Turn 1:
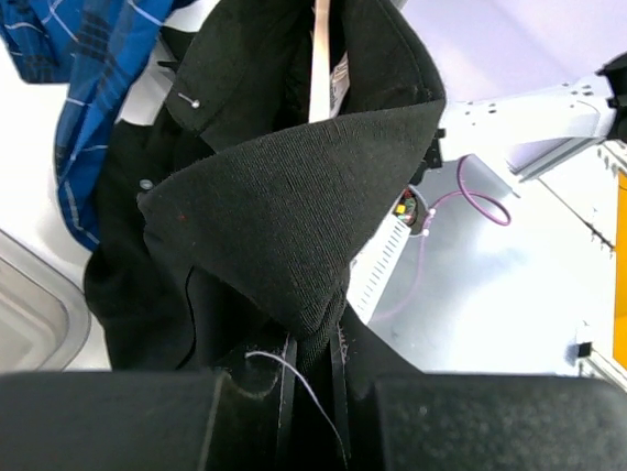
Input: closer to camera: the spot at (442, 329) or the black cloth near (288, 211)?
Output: the black cloth near (288, 211)
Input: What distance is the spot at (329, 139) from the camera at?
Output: 95 millimetres
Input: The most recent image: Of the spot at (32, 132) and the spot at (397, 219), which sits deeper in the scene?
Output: the spot at (397, 219)
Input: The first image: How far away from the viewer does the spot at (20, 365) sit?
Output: 371 millimetres
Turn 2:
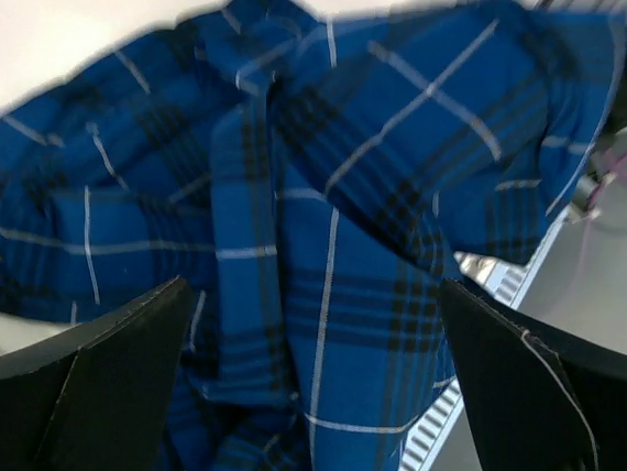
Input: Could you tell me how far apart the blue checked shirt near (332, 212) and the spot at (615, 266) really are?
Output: 347 millimetres
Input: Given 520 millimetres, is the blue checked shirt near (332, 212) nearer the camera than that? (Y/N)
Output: Y
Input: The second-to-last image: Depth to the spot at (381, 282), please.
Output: 594 millimetres
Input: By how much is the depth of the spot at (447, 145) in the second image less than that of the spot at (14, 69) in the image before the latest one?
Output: 256 millimetres
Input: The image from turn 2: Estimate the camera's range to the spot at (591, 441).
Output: 67 millimetres
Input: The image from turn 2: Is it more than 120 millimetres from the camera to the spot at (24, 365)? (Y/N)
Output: N
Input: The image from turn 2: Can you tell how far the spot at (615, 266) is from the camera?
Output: 423 millimetres
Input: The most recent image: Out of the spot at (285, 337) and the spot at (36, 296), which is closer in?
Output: the spot at (285, 337)
